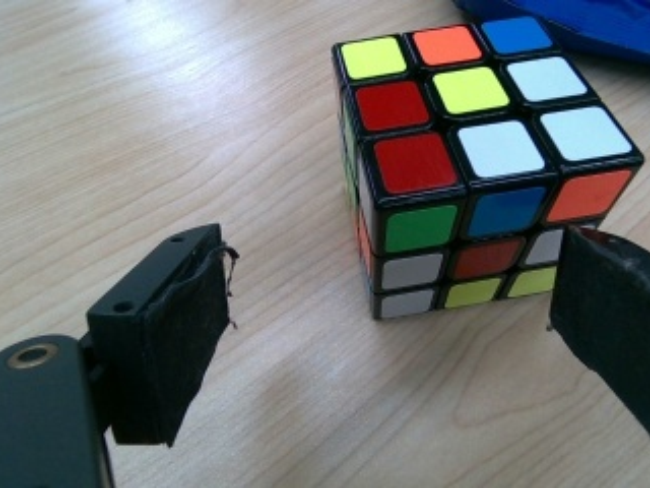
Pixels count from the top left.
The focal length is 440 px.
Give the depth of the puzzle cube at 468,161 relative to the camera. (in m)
The camera is 0.079m from the puzzle cube at 468,161.
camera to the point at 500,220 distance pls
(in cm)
Maybe 9.0cm.
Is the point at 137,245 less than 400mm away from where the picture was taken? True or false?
True
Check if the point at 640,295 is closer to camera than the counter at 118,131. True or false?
True
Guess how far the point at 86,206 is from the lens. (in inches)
It's roughly 6.6in from the lens.
